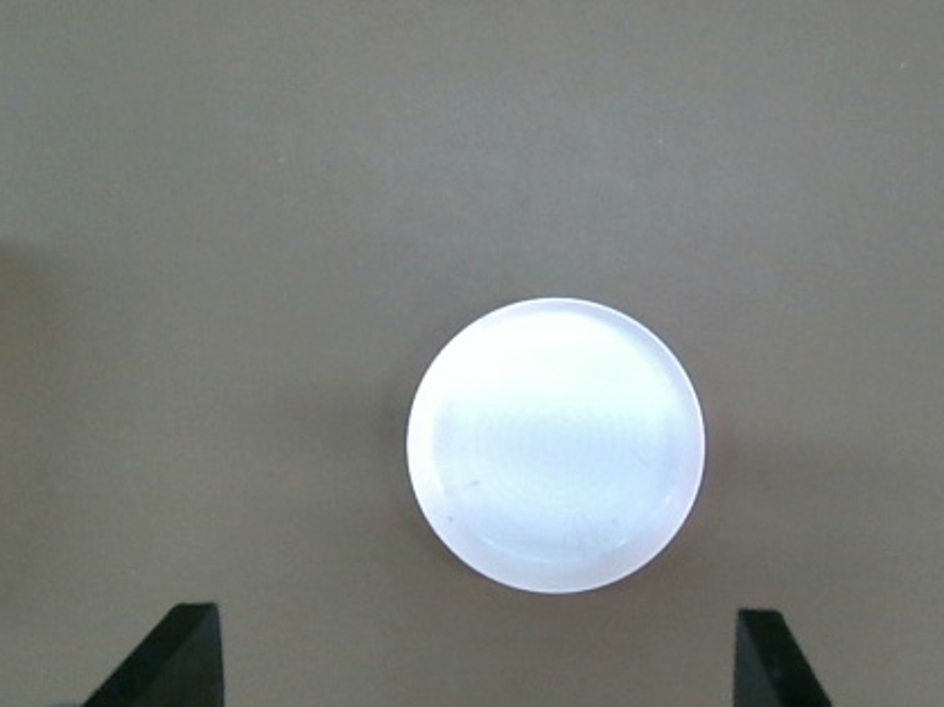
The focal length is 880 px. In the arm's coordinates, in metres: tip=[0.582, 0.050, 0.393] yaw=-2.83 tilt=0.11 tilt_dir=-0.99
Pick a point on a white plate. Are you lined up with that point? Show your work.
White plate: pixel (556, 432)
Where the gripper would land: (541, 401)
Gap right in the picture ≈ 0.009 m
Gap up in the picture ≈ -0.020 m
Picture right, in the arm's axes = (cos(yaw), sin(yaw)) = (cos(-2.83), sin(-2.83)) = (-0.952, -0.307)
Picture up, in the arm's axes = (-sin(yaw), cos(yaw)) = (0.307, -0.952)
Move = gap right · picture right + gap up · picture up = 0.009 · (-0.952, -0.307) + (-0.020) · (0.307, -0.952) = (-0.015, 0.016) m
New position = tip + move = (0.582, 0.050) + (-0.015, 0.016) = (0.567, 0.066) m
Distance to move = √((-0.015)² + 0.016²) = 0.022 m
Lined up (within 0.02 m)? 0.022 ≥ 0.02, so no
